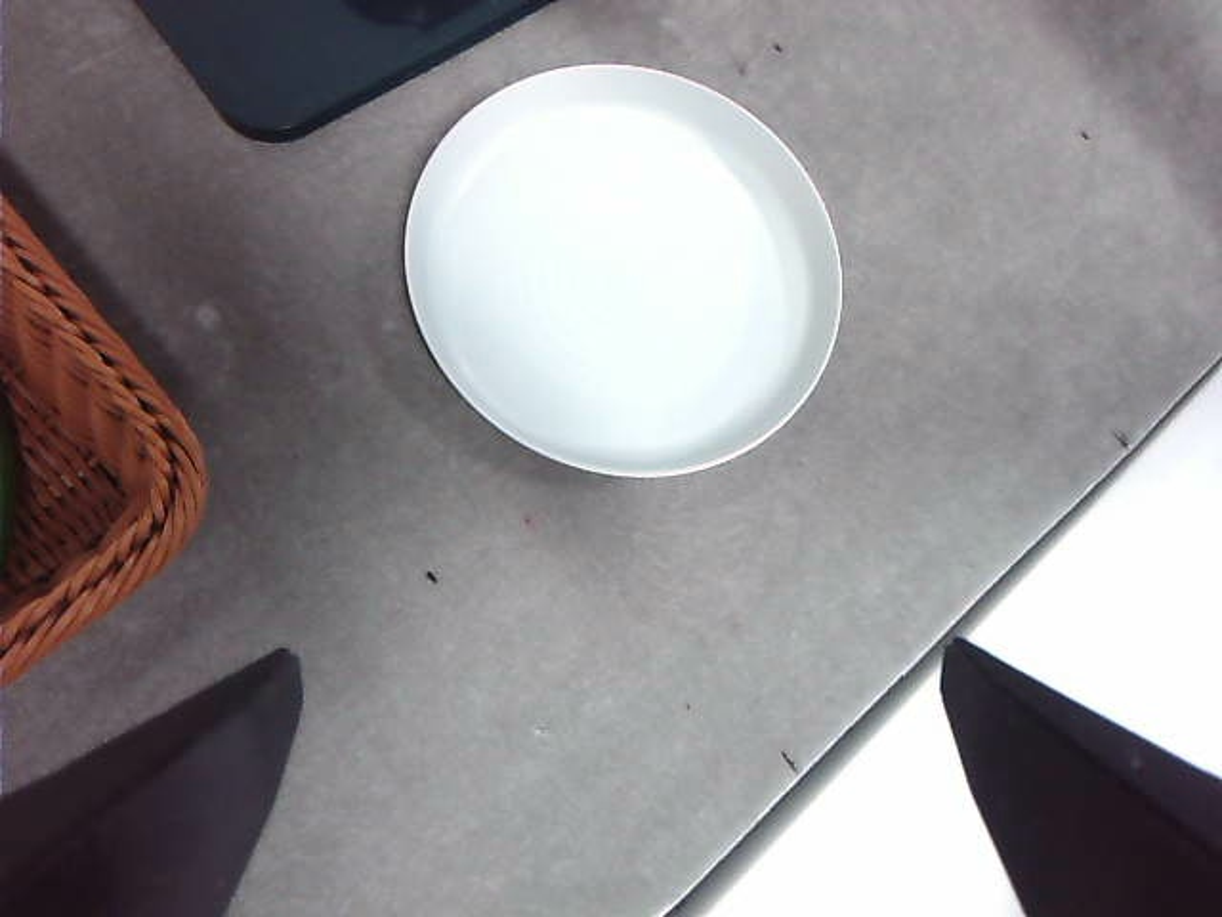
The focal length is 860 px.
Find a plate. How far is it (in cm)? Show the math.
Pixel: (621, 256)
Opposite edges: (407, 271), (839, 271)
Size in pixels = 839 - 407 = 432 px
Real size: about 18.6 cm
Distance from the camera = focal length * real size / size in pixels = 860 * 18.6 / 432 = 37.0 cm
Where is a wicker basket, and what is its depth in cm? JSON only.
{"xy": [111, 486], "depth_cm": 31.6}
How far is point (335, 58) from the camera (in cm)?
37.7
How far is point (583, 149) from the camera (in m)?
0.390
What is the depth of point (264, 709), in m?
0.111
